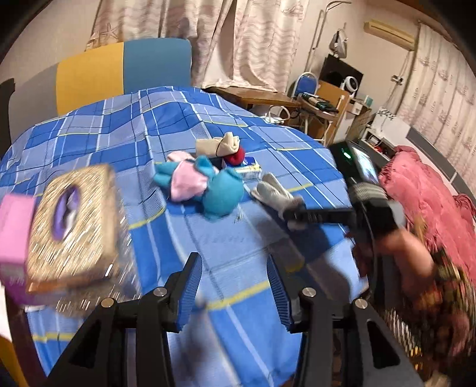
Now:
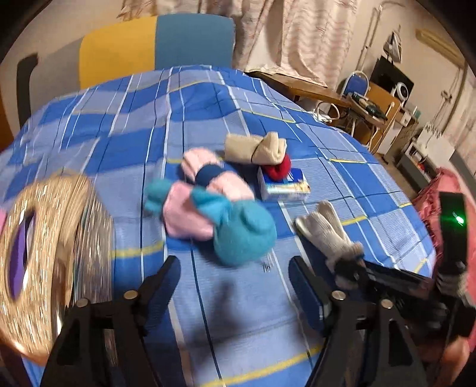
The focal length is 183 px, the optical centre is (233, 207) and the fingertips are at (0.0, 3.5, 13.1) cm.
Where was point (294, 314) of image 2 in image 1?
[264, 246]
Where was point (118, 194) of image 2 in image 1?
[122, 187]
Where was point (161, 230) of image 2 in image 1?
[161, 201]
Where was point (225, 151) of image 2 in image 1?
[196, 151]
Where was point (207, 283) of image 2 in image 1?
[200, 231]
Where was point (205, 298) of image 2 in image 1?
[200, 241]
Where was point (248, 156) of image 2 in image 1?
[213, 152]
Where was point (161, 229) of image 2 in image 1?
[162, 200]
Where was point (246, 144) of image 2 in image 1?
[211, 143]
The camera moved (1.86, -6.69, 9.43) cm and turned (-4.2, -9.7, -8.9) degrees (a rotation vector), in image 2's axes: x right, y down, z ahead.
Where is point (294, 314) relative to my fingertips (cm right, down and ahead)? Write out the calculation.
Match in image 1: (264, 246)
Lens distortion: too large to triangulate
Depth ≈ 16.6 cm
Right of the camera ≈ 6.5 cm
Down from the camera ≈ 11.6 cm
From the fingertips = (right, down, depth) − fingertips = (6.5, 11.6, 16.6) − (0.0, 3.5, 13.1) = (6.5, 8.1, 3.5) cm
Between the fingers? no
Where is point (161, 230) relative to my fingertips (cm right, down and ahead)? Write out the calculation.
Match in image 1: (161, 201)
Lens distortion: small
Without the rotation = (161, 201) rotated by (4.2, 9.7, 8.9) degrees = (197, 180)
Disparity in y = 180 − 230 = -50 px
Pixels from centre = 180 − 207 = -27 px
Depth = (focal length × move down − pixels from centre × move ahead) ÷ disparity = (183 × (-6.69) − (-27) × 9.43) ÷ (-50) = (-1224.27 − (-254.61)) ÷ (-50) = -969.66 ÷ (-50) = 19.4 cm
Right of the camera ≈ -8.1 cm
Down from the camera ≈ 2.6 cm
From the fingertips = (right, down, depth) − fingertips = (-8.1, 2.6, 19.4) − (0.0, 3.5, 13.1) = (-8.1, -0.9, 6.3) cm
Between the fingers? no
